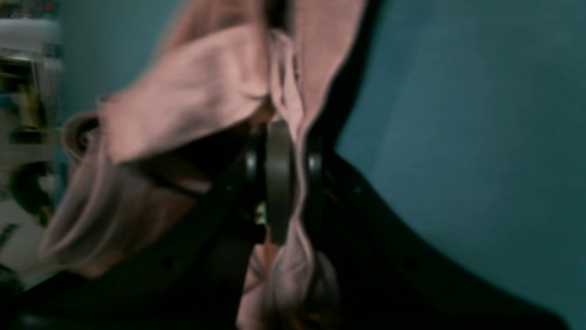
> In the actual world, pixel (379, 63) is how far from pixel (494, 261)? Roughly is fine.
0.06 m.
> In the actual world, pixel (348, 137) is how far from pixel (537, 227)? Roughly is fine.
0.05 m.
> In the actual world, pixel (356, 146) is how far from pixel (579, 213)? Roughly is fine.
0.06 m.
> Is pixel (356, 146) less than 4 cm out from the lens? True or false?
False.
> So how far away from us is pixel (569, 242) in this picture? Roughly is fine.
0.07 m.
